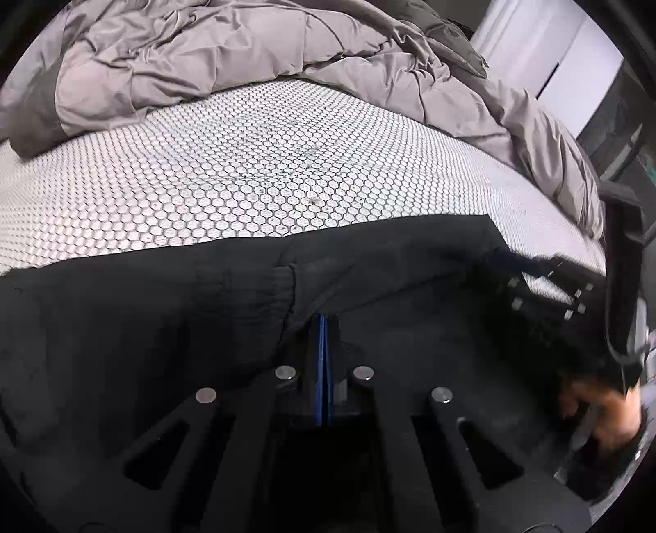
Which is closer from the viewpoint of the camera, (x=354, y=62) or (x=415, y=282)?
(x=415, y=282)

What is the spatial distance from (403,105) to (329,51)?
0.200m

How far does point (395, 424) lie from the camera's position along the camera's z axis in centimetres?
5.6

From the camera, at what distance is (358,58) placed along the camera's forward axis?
0.410 m

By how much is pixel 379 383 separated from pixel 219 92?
0.485 metres

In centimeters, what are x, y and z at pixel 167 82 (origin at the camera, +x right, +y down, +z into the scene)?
(-25.1, -29.9, 27.1)

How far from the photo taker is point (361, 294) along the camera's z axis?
15.3 centimetres

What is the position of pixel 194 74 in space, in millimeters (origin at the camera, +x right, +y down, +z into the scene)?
(-212, -320, 290)

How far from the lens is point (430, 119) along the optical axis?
18.40 inches

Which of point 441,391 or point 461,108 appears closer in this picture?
point 441,391

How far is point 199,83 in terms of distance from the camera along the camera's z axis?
303 mm

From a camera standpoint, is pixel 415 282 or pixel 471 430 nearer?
pixel 471 430

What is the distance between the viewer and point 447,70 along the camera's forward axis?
0.429 m

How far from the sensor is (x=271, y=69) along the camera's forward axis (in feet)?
1.213

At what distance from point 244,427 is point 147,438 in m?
0.030

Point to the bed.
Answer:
(245,172)

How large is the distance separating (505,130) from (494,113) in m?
0.053

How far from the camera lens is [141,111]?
266 mm

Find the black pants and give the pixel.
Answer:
(143,320)
